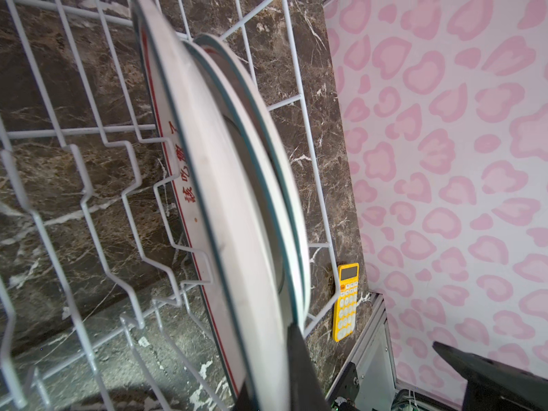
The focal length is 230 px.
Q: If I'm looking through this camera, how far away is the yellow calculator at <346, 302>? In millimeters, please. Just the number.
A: 469
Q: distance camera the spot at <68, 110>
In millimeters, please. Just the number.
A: 187
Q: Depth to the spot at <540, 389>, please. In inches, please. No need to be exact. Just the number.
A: 6
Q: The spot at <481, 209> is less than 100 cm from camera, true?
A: Yes.
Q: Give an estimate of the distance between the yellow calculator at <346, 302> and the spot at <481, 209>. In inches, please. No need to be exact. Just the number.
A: 13
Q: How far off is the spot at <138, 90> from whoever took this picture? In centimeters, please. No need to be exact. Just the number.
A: 22
